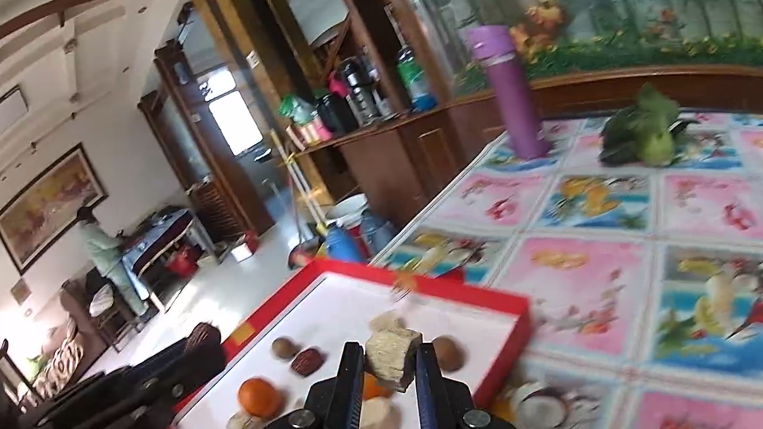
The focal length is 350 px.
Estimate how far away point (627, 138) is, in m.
0.34
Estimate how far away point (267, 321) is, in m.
0.36
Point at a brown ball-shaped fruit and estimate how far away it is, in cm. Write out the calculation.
Location: (450, 353)
Edges: (445, 335), (455, 371)
Size in the image = √((455 − 445)² + (371 − 335)²) = 37 px
Actual size ≈ 2.6 cm
Distance from the camera = focal length × actual size / size in the image = 350 × 2.6 / 37 = 24.6 cm
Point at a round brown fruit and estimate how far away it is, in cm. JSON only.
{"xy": [285, 348], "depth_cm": 30.1}
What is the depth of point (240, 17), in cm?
158.0
